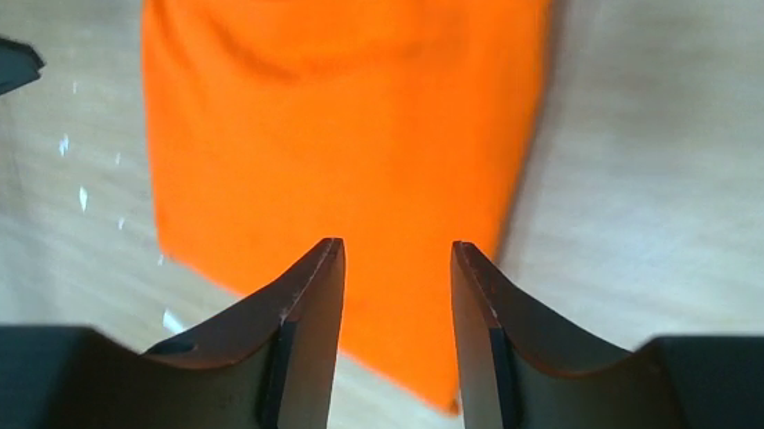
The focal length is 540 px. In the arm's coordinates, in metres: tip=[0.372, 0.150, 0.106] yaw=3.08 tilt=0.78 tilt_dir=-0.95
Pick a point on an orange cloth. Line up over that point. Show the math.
Orange cloth: at (345, 2)
Going straight down, the gripper lands at: (506, 177)
Offset right in the picture ~ -0.067 m
Offset up in the picture ~ 0.067 m
Picture right, in the arm's axes = (cos(yaw), sin(yaw)) = (cos(3.08), sin(3.08)) = (-0.998, 0.062)
Picture up, in the arm's axes = (-sin(yaw), cos(yaw)) = (-0.062, -0.998)
Move = offset right * picture right + offset up * picture up = -0.067 * (-0.998, 0.062) + 0.067 * (-0.062, -0.998) = (0.063, -0.071) m
Target = tip + move = (0.372, 0.150) + (0.063, -0.071) = (0.435, 0.079) m
Distance to move = sqrt(0.063**2 + (-0.071)**2) = 0.095 m
Lined up before moving (within 0.02 m)? 0.095 >= 0.02, so no
